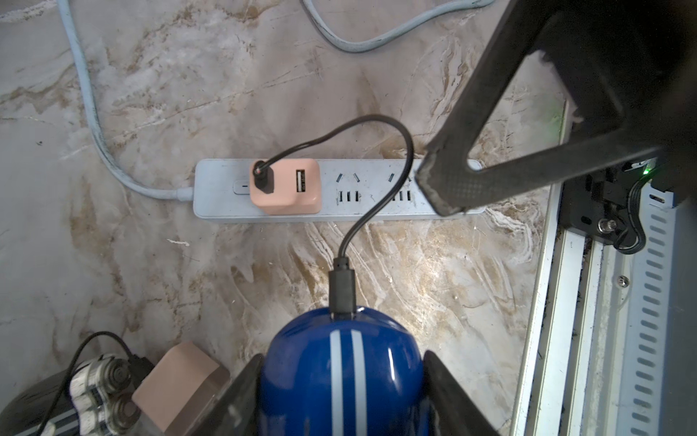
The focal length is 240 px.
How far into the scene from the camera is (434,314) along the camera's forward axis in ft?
0.688

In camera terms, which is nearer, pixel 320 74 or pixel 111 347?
pixel 111 347

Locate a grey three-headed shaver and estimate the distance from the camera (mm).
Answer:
[102, 389], 157 mm

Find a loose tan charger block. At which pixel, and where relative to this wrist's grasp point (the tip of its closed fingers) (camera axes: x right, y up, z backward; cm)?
(176, 380), offset (-11.1, -4.5, -6.6)

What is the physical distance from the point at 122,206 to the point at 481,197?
0.256 meters

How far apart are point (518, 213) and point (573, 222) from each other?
47mm

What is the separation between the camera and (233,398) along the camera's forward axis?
6.4cm

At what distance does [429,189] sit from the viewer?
0.229 feet

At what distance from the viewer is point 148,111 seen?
214 millimetres

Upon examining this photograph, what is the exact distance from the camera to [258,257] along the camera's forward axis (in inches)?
7.99

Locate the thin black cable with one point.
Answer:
(411, 151)

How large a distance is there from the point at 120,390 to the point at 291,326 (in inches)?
6.77

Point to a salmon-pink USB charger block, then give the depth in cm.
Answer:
(287, 184), 13.9 cm

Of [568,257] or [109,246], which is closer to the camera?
[109,246]

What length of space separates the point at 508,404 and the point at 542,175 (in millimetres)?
219

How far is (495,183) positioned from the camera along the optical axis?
7.1cm

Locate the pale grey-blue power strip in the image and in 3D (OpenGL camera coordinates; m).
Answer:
(222, 204), at (-0.089, 0.015, -0.179)

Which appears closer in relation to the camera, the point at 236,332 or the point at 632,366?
the point at 236,332

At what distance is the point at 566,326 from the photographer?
220 mm

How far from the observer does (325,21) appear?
9.57 inches

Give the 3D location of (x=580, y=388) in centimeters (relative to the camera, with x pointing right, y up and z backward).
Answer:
(20.6, -13.2, -21.2)

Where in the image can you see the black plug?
(342, 287)

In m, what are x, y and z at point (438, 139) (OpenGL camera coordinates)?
(0.027, 0.023, -0.070)
